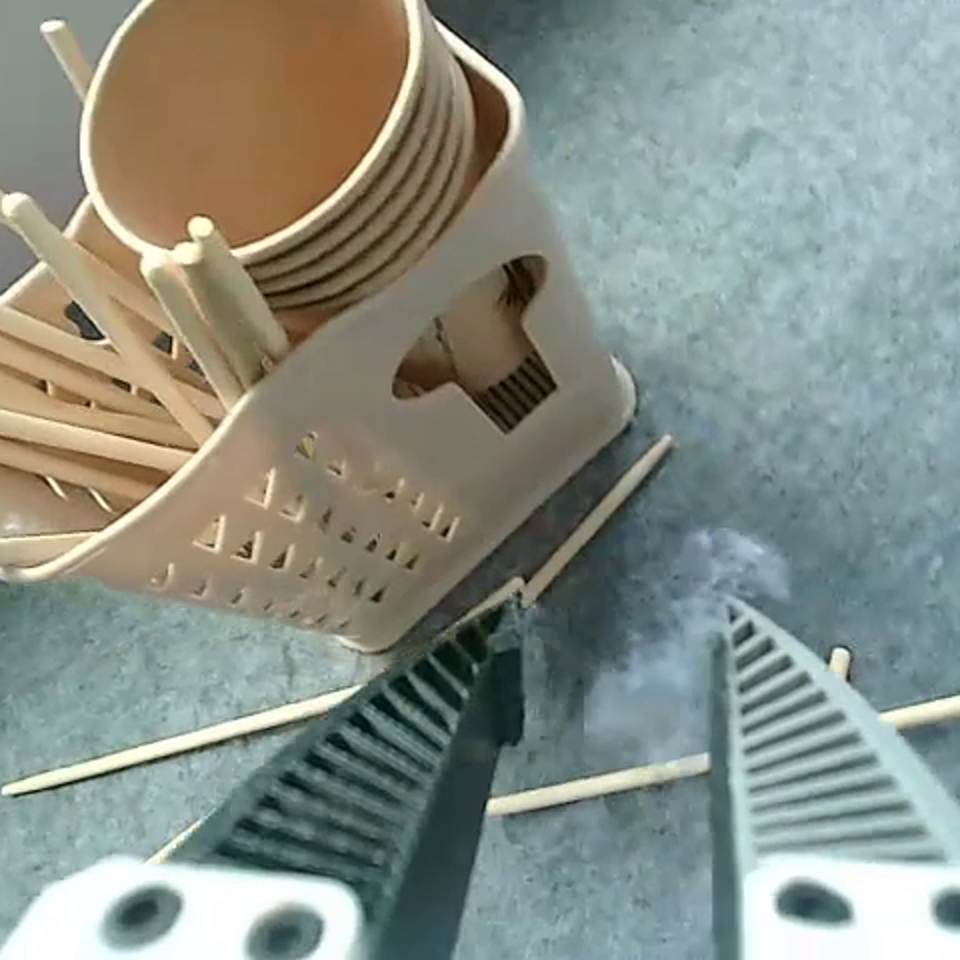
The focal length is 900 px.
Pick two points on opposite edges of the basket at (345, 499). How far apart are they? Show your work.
True span: about 12.9 cm
Edge pixels: (107, 583), (554, 228)
Span in pixels = sqrt((554 - 107)^2 + (583 - 228)^2) = 571 px
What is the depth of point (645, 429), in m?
0.33
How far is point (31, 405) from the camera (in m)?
0.21
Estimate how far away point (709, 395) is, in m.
0.32
